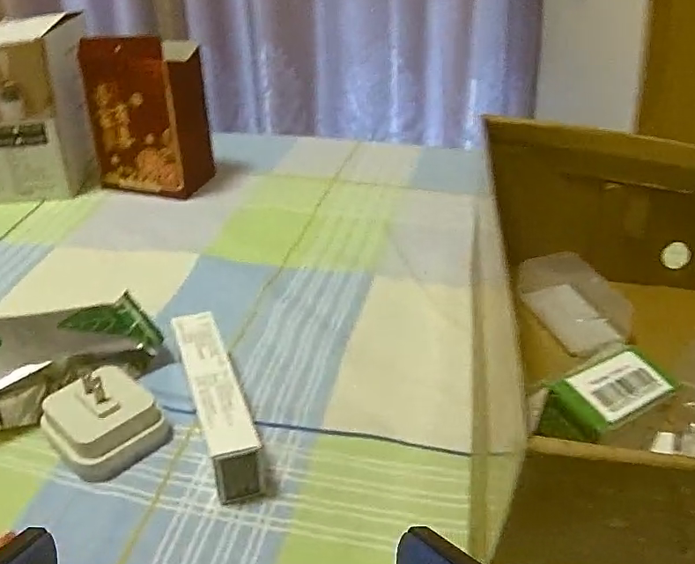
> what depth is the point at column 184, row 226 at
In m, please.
Around 0.589 m
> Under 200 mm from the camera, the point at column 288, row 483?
No
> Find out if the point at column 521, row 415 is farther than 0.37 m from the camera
No
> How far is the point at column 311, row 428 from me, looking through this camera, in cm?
Around 38.2 cm
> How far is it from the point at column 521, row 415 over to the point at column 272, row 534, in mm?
Around 165 mm
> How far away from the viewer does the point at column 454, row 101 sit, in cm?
Around 156.0 cm
